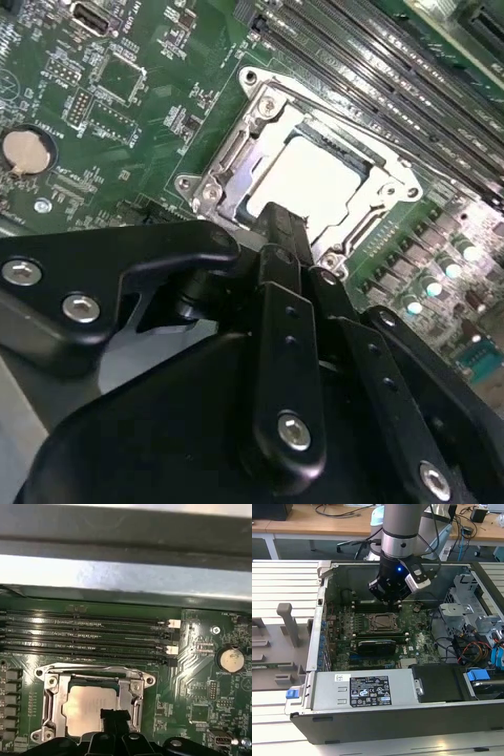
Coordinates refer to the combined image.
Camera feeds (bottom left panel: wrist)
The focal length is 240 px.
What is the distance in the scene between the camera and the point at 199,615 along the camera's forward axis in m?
0.213

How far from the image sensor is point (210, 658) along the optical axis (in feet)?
0.708

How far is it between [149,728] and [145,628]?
0.288 feet

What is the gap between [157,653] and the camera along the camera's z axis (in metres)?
0.208

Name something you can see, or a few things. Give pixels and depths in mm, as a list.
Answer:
- cpu (85,705): 199 mm

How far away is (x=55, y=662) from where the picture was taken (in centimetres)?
20.2

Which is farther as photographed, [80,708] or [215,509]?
[80,708]

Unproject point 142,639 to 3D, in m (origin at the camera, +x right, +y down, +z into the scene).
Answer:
(0.014, 0.008, 0.207)

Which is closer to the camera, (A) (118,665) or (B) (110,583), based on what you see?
(B) (110,583)

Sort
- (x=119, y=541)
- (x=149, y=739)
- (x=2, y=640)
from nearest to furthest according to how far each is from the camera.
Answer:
(x=119, y=541)
(x=2, y=640)
(x=149, y=739)

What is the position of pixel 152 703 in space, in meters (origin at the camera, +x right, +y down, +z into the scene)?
(0.022, 0.064, 0.213)

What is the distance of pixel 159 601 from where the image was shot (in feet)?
0.651

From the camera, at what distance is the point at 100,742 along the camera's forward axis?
10.6cm

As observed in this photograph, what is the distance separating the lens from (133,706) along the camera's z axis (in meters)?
0.205

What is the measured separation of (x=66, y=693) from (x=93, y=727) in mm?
36

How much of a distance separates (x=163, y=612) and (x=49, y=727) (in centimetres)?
13.8

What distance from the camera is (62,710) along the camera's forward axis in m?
0.199
